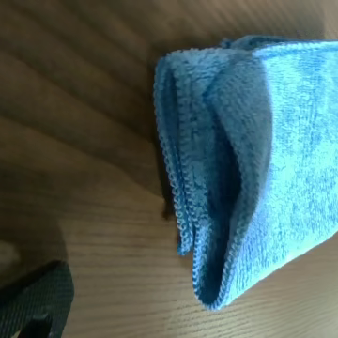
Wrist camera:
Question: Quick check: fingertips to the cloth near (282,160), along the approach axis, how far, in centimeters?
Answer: The cloth near (282,160) is 5.8 centimeters ahead.

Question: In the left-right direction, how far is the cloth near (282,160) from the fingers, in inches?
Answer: 1.4 inches to the right, approximately.

